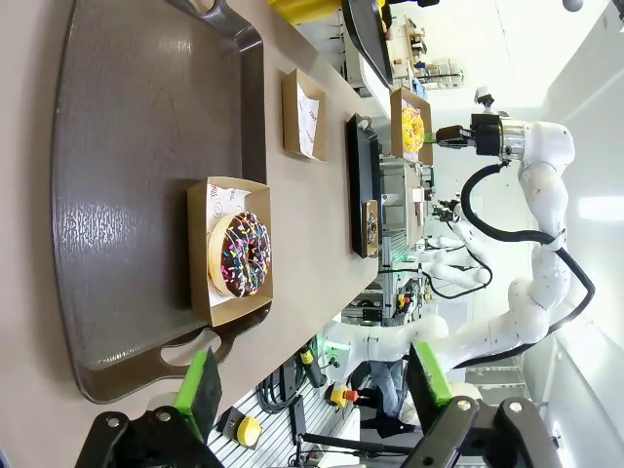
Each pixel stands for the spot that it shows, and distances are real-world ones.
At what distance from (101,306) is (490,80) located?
512.0 centimetres

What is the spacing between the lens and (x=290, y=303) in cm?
56.4

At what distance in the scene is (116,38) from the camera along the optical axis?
24.1cm

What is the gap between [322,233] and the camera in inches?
27.88

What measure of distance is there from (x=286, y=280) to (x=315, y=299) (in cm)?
13.1

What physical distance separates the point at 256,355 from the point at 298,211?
0.834 feet

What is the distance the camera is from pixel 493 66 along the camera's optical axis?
3.914 meters

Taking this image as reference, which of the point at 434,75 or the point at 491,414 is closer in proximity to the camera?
the point at 491,414

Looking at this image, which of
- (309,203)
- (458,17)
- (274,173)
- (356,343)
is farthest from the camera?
(458,17)

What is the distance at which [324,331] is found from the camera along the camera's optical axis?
1.137 m

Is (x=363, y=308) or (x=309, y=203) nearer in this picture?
(x=309, y=203)

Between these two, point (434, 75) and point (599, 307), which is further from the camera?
point (434, 75)

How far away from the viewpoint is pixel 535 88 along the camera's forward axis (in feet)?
12.089

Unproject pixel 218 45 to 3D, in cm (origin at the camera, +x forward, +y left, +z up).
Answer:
(38.2, 11.4, 23.9)

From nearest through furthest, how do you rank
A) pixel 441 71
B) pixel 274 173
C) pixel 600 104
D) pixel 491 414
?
pixel 491 414 → pixel 274 173 → pixel 600 104 → pixel 441 71

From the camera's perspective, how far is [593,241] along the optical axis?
8.669 feet

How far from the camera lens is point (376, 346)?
107.8cm

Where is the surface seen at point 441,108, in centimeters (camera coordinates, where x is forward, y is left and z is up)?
(449.2, -181.6, 181.7)

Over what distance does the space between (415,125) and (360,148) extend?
0.332 metres

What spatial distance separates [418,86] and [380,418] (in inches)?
144.41

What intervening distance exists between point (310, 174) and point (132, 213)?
41.8 centimetres

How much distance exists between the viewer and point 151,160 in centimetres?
29.6

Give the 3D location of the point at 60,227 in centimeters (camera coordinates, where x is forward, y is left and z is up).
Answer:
(21.0, 18.1, 0.8)
